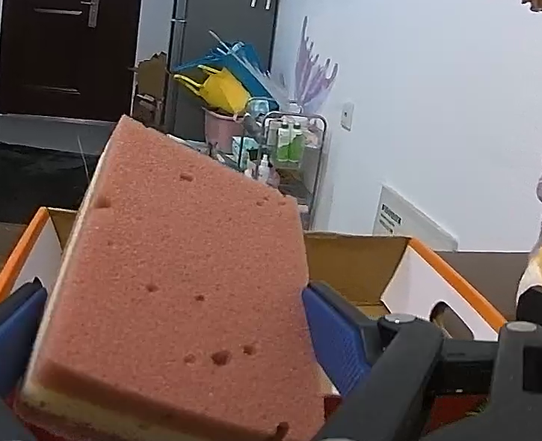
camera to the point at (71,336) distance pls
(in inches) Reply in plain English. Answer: Looking through the camera, the point at (71,336) is about 4.2 in away.
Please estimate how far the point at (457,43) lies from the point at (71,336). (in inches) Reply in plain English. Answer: The 3D distance between the point at (457,43) and the point at (71,336) comes to 51.5 in.
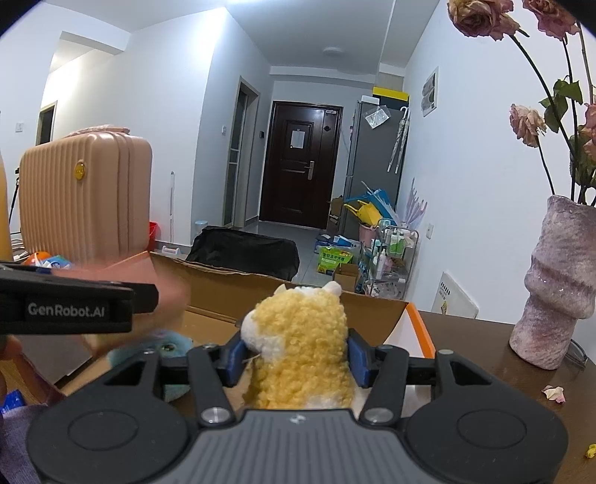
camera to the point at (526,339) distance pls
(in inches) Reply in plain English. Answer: Looking through the camera, the point at (526,339) is about 11.6 in away.
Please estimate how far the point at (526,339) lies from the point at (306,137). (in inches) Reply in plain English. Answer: The 3D distance between the point at (526,339) and the point at (306,137) comes to 175.6 in.
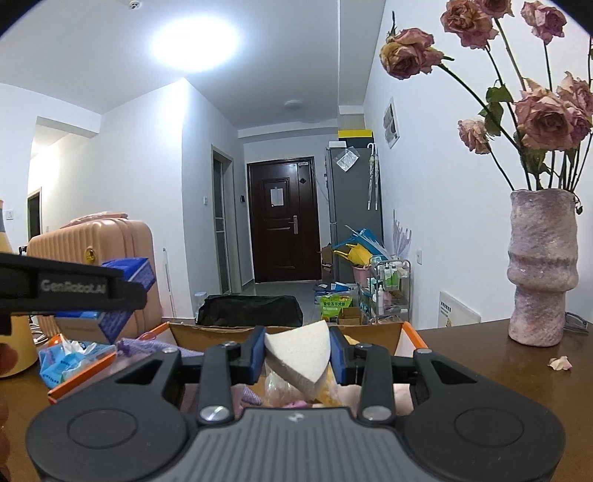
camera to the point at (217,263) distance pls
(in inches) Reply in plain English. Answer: Looking through the camera, the point at (217,263) is about 133.2 in away.
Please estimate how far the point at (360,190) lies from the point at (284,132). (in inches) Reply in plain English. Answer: The 3D distance between the point at (360,190) and the point at (284,132) comes to 86.5 in.
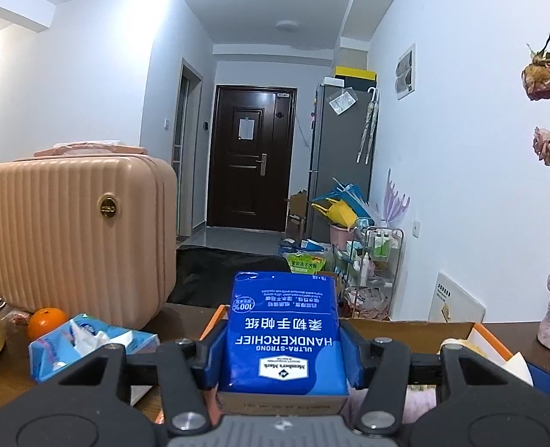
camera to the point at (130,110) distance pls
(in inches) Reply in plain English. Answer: Looking through the camera, the point at (130,110) is about 93.5 in away.
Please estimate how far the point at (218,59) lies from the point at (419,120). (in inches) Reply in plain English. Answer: The 3D distance between the point at (218,59) and the point at (419,120) comes to 137.2 in.
